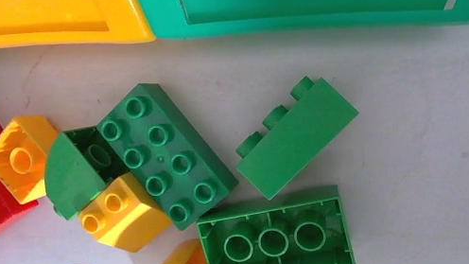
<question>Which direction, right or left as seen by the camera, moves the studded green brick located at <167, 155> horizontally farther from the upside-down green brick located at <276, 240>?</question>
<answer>left</answer>
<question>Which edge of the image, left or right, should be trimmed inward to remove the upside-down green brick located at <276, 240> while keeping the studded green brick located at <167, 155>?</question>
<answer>right</answer>
